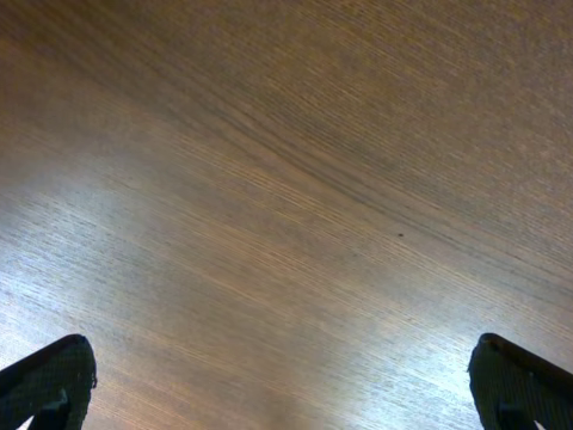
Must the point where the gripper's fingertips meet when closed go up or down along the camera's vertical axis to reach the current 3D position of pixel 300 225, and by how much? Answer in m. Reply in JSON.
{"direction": "up", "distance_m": 0.027}

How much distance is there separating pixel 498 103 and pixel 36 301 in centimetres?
38.3

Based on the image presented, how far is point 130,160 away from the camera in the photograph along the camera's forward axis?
27.7cm

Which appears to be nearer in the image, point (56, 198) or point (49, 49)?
point (49, 49)

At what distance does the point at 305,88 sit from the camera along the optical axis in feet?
0.820

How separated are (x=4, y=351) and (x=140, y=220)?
0.197 metres

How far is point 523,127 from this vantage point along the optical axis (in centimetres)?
24.5

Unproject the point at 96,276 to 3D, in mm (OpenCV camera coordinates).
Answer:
(-154, 50, 311)

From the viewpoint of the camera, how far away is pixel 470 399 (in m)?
0.317

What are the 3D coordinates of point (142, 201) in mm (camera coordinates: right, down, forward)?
(-106, -10, 286)

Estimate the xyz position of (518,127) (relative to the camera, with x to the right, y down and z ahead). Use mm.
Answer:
(148, -56, 245)

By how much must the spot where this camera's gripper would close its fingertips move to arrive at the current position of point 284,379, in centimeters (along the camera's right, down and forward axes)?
(-0.1, 10.5, 23.3)

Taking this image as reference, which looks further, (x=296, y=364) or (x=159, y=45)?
(x=296, y=364)

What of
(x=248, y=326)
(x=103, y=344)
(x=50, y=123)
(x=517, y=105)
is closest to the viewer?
(x=517, y=105)

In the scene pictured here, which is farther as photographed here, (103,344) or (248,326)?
(103,344)

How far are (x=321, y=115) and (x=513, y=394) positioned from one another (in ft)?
0.672

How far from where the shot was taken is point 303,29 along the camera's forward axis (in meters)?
0.238

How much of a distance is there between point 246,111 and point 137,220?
0.117 m

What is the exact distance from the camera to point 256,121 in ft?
0.851

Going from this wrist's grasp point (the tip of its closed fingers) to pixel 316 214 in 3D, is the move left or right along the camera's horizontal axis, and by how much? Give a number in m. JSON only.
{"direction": "right", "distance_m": 0.022}

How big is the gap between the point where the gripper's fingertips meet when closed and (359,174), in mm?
187

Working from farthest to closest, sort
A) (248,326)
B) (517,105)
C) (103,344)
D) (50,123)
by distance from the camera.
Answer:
(103,344) > (248,326) > (50,123) > (517,105)

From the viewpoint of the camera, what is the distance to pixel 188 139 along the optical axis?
0.878ft

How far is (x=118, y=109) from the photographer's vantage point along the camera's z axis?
0.265 m

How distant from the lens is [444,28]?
0.758ft

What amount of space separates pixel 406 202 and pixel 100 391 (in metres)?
0.317

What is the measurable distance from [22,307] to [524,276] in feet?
1.324
